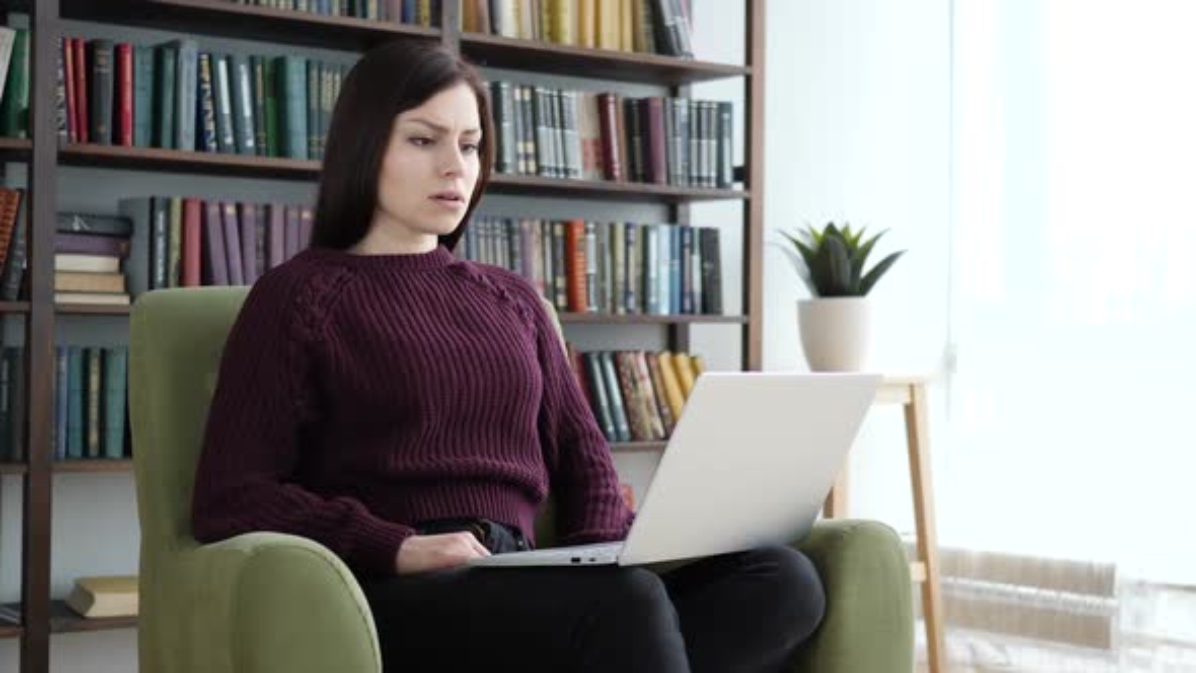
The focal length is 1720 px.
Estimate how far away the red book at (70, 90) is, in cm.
303.7
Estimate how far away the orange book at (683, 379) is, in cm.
379.9
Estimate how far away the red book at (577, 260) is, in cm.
362.9
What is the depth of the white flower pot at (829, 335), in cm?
373.6
